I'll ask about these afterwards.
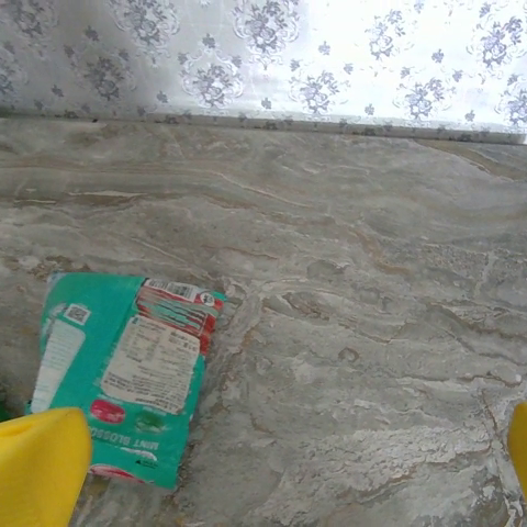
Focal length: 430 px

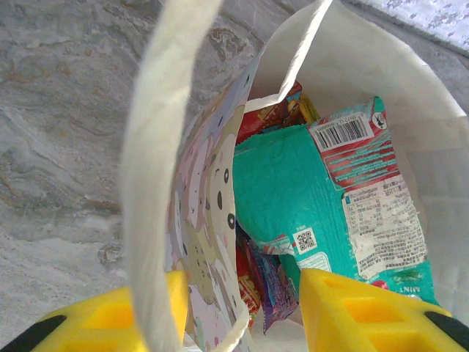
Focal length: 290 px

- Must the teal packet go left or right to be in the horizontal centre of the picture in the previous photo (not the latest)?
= right
